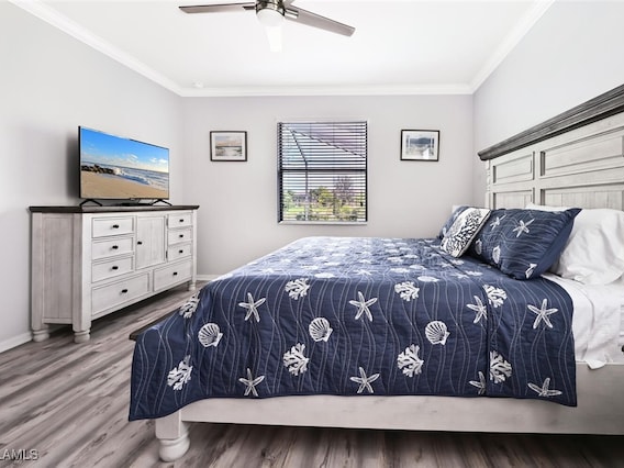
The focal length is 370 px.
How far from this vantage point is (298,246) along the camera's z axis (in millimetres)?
2786

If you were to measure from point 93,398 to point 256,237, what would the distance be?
304 centimetres

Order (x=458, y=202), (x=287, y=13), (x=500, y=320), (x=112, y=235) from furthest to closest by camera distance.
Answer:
(x=458, y=202), (x=112, y=235), (x=287, y=13), (x=500, y=320)

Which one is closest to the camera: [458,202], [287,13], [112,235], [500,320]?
[500,320]

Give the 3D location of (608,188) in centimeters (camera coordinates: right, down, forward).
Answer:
(146, -22, 180)

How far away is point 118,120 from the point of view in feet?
12.2

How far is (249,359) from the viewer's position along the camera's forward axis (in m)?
1.45

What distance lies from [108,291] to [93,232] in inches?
20.0

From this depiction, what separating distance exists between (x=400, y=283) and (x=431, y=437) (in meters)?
0.69

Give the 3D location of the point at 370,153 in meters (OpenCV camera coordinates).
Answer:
(0.74, -1.02, 4.63)

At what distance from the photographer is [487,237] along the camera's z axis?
2.07 m

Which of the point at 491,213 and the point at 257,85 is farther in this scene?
the point at 257,85

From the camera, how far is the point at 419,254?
240 cm

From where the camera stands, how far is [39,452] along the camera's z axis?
58.6 inches

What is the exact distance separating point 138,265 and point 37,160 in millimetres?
1137

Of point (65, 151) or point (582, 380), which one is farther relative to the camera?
point (65, 151)

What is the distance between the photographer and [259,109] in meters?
4.76

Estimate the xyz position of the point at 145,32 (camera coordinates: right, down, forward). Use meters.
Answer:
(-1.47, -1.78, 3.26)

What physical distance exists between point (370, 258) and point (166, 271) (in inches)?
98.4

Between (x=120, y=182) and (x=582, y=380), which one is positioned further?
(x=120, y=182)

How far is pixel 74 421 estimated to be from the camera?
1712 millimetres

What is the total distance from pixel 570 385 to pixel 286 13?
2361 millimetres

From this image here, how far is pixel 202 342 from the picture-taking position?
145 cm
